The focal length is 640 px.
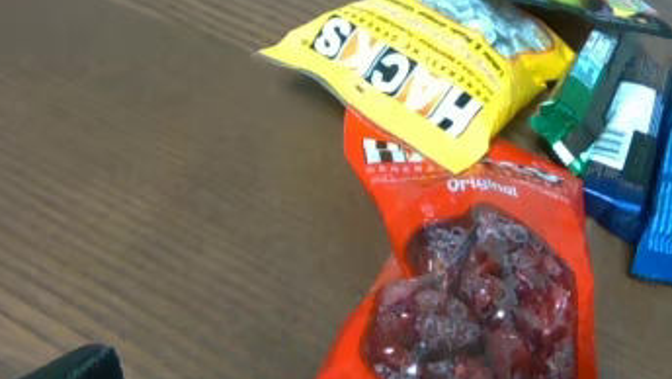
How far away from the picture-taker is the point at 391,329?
0.210 meters

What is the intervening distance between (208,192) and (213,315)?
0.198 ft

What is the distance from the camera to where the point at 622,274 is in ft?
0.910

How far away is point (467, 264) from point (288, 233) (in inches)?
3.37

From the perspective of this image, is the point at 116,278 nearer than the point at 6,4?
Yes

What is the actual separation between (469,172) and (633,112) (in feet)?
0.406

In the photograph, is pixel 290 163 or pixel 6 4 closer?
pixel 290 163

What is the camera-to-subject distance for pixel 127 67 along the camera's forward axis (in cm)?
33.3

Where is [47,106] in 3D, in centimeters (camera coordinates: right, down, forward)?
(-13.3, -3.9, 31.1)

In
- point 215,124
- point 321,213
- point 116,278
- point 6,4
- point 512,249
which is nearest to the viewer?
point 512,249

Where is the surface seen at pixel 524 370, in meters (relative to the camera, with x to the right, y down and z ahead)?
(0.062, 0.060, 0.206)

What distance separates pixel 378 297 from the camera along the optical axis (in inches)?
8.66

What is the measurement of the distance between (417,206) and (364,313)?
0.046 meters

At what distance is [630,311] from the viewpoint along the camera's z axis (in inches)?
10.41

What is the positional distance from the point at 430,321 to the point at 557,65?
0.590ft

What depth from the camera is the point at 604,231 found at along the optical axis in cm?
29.2

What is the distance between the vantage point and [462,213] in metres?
0.235

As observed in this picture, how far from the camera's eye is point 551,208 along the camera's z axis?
0.819ft

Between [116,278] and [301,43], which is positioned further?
[301,43]

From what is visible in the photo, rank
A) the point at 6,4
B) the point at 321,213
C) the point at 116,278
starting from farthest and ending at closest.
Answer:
1. the point at 6,4
2. the point at 321,213
3. the point at 116,278

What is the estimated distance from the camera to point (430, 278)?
0.720 feet

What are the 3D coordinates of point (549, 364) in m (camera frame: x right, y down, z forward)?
(0.072, 0.059, 0.209)

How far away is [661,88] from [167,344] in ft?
0.914
